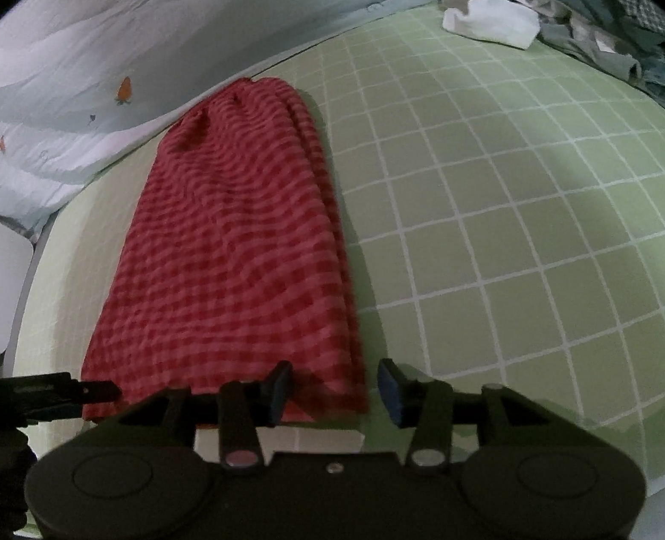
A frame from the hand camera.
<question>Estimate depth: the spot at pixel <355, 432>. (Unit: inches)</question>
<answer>Approx. 5.6 inches.</answer>
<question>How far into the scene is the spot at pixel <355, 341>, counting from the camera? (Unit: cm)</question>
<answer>Approx. 15.6 centimeters.</answer>
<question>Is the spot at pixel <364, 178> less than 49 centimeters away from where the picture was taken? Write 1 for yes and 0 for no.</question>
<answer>1</answer>
